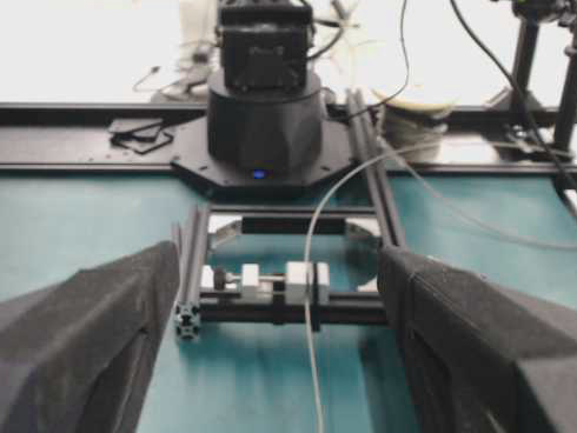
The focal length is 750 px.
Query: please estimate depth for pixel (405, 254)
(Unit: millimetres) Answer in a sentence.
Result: The camera is separated from pixel (405, 254) by 152 mm.
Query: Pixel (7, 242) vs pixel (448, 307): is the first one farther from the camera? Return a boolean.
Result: true
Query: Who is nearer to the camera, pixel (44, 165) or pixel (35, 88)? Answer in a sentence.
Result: Depth-wise, of pixel (44, 165) and pixel (35, 88), the nearer is pixel (44, 165).
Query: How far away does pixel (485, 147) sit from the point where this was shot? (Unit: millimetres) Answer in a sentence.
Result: The distance between the camera and pixel (485, 147) comes out to 878 mm.
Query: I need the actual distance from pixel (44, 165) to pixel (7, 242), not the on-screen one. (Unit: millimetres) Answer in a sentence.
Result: The Euclidean distance from pixel (44, 165) to pixel (7, 242) measures 146 mm.
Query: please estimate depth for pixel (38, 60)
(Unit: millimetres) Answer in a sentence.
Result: Pixel (38, 60) appears at a camera distance of 1095 mm.
